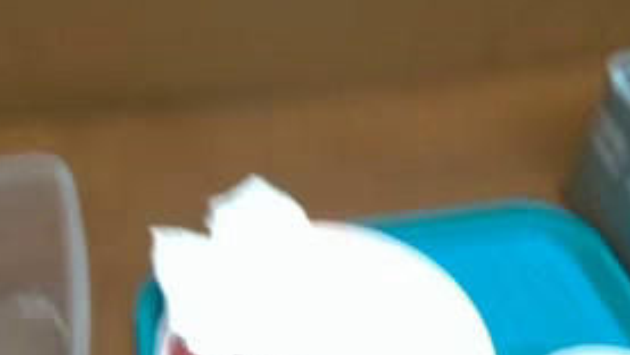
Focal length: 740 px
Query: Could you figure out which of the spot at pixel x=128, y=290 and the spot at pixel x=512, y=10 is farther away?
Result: The farther one is the spot at pixel x=512, y=10.
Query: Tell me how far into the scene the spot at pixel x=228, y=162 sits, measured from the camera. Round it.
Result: Roughly 56cm.
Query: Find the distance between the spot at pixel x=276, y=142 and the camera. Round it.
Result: Close to 58cm.
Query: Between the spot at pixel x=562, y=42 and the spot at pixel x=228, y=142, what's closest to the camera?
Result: That would be the spot at pixel x=228, y=142.
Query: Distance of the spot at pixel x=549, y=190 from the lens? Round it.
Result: That's 56cm.
